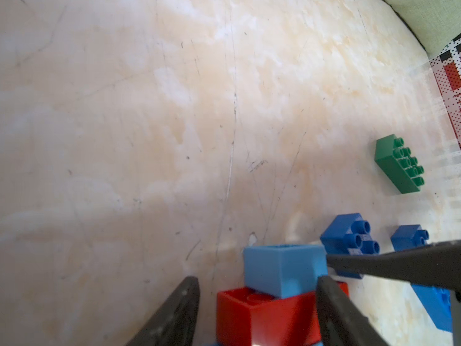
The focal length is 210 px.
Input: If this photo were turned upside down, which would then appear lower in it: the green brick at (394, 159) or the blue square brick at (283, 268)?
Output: the green brick
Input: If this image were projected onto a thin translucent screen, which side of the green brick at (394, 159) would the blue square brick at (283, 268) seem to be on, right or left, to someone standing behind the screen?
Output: right
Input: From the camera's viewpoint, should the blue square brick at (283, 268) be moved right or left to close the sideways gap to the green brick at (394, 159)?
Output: right
